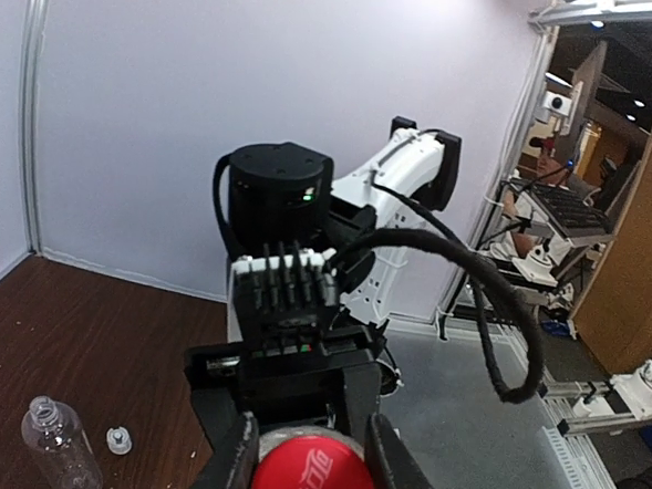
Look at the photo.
- I want to know the distance between the gripper fingertips and the red cap located at column 311, row 465.
- 1.5 cm
- Which direction, left or right, aligns the end effector with the small bottle?
- Left
- What depth does the camera see the small bottle at?
- 26.7 cm
- Teleop check: in the wrist view, should I jog up or down to line up with the small bottle, and how far?
- Down: 19.2 cm
